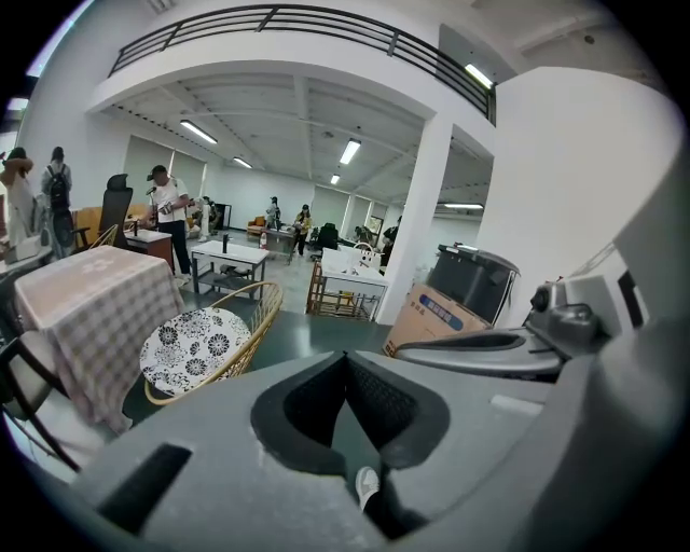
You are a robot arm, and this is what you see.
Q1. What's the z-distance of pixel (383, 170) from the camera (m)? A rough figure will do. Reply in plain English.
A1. The distance from the camera to pixel (383, 170) is 3.64 meters.

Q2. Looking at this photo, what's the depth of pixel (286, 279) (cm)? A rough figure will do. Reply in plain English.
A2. The z-distance from the camera to pixel (286, 279) is 294 centimeters.

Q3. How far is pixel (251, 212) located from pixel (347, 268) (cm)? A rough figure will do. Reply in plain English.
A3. Measured point to point, pixel (251, 212) and pixel (347, 268) are 510 centimeters apart.

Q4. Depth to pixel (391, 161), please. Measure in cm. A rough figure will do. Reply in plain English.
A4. The camera sees pixel (391, 161) at a depth of 318 centimeters.

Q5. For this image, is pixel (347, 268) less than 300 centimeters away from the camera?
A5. yes

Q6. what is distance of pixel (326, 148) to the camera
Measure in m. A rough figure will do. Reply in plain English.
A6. In this image, the depth of pixel (326, 148) is roughly 3.23 meters.

